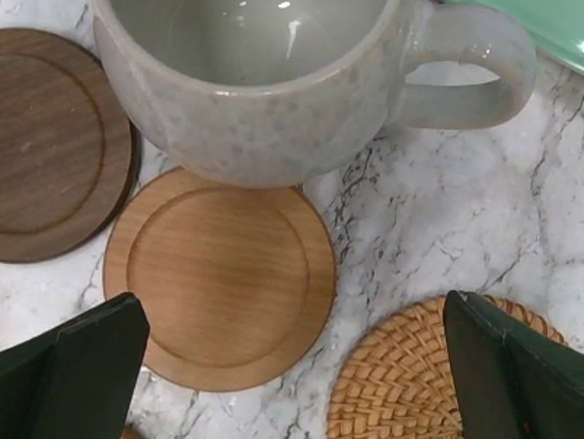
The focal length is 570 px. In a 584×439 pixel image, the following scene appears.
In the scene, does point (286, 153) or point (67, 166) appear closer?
point (286, 153)

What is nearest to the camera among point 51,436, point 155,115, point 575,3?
point 51,436

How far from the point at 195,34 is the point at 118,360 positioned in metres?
0.10

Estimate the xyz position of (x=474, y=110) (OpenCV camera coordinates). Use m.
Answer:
(0.058, -0.034, 0.178)

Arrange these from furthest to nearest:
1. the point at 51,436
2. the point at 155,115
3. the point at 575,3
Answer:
the point at 575,3 → the point at 155,115 → the point at 51,436

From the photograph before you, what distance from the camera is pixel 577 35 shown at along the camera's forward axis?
0.22 metres

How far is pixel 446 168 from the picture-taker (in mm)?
226

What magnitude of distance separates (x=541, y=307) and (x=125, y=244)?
0.547 ft

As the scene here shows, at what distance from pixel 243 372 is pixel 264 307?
2.6cm

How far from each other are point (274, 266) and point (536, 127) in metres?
0.12

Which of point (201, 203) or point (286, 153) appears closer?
point (286, 153)

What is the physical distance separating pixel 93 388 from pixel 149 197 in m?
0.12

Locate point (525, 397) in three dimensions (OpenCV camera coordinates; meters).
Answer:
(0.038, 0.029, 0.091)

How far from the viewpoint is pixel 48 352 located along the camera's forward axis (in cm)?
10.2

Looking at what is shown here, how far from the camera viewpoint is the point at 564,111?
0.23 m

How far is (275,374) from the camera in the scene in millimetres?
221

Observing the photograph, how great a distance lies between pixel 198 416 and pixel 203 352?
0.092 ft

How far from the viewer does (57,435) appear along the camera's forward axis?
100mm

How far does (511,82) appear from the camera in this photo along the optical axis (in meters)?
0.16

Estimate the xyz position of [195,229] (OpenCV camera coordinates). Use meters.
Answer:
(-0.037, 0.004, 0.223)

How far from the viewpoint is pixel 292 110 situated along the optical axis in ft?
0.44

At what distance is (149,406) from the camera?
0.750 feet
